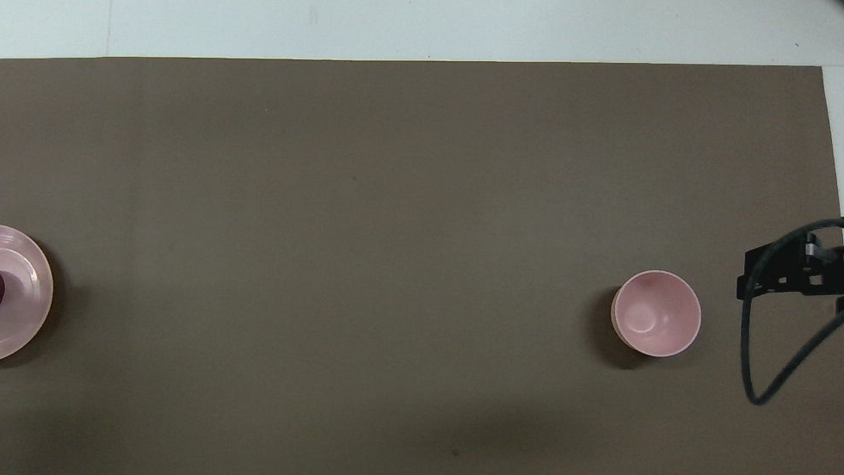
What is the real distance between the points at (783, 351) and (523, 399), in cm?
39.2
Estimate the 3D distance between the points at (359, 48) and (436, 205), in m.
0.283
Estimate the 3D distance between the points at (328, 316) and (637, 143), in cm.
55.5
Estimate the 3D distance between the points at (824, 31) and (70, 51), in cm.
121.1
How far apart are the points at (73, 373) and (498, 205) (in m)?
0.675
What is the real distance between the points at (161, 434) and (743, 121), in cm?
100.8
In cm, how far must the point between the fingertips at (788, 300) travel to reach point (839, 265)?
10.4
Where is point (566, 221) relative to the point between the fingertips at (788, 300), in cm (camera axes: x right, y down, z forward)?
-6.8, -11.3, 36.7
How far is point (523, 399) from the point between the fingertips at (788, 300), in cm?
39.3
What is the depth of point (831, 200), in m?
0.900
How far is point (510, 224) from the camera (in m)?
0.896
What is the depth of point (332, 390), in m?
0.858
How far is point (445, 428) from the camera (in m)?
0.854
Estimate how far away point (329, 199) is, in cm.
89.6
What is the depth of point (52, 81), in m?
0.926
